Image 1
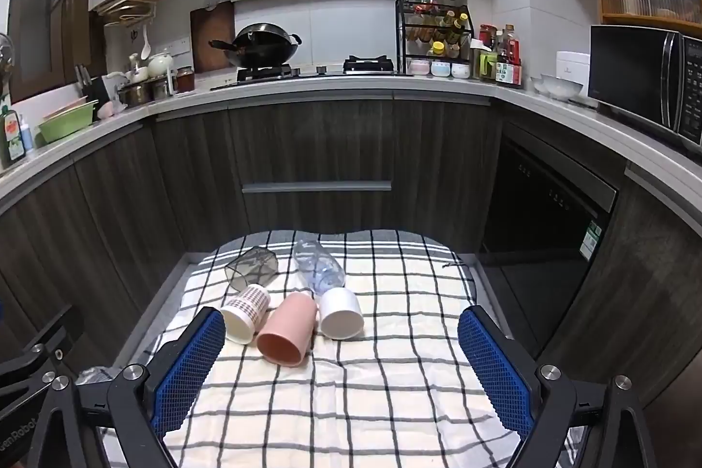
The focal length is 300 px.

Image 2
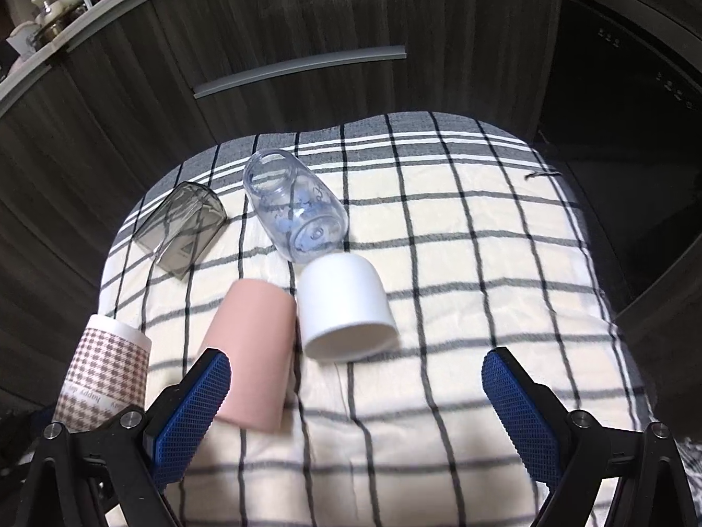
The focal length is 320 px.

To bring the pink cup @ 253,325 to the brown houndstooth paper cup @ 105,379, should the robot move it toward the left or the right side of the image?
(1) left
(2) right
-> 1
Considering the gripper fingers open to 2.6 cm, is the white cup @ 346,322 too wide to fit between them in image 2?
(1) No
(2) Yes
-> 2
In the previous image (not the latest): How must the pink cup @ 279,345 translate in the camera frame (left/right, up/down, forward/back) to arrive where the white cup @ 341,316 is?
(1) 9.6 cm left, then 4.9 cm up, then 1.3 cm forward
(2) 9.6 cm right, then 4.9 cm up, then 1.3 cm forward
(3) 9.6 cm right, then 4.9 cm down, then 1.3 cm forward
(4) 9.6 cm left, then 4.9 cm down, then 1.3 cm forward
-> 2
